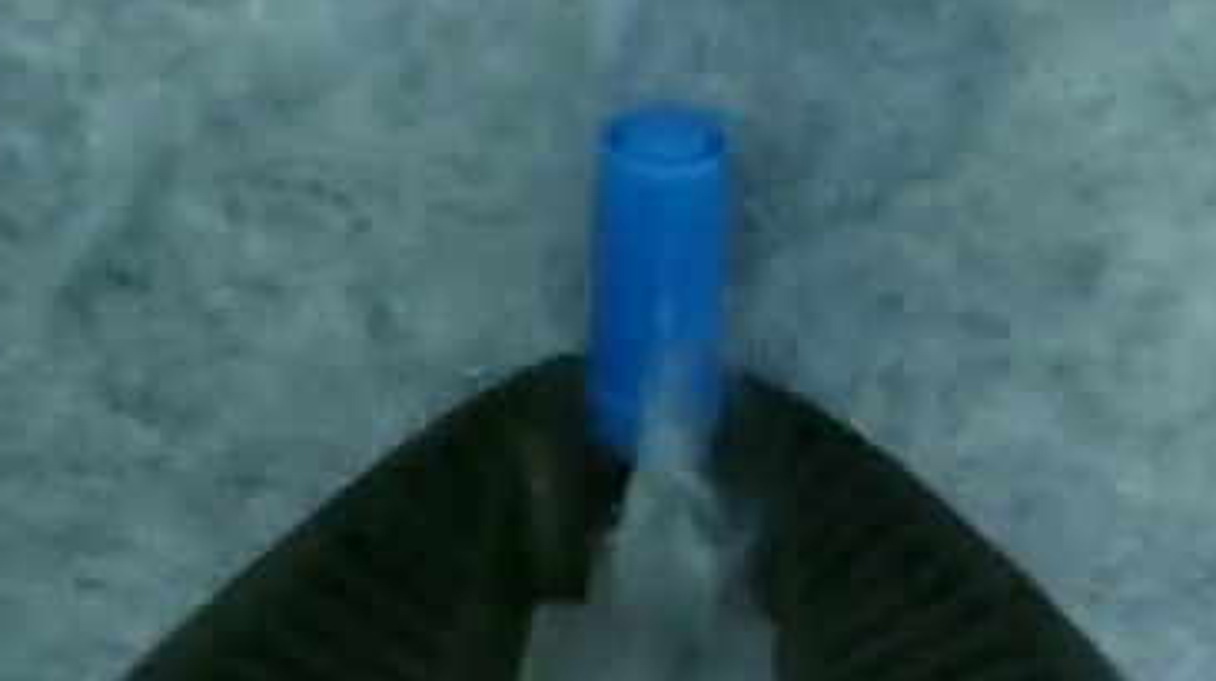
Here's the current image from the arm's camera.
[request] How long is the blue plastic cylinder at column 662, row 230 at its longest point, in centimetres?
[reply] 2.2 cm
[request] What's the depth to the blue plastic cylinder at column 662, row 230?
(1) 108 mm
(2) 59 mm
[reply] 1
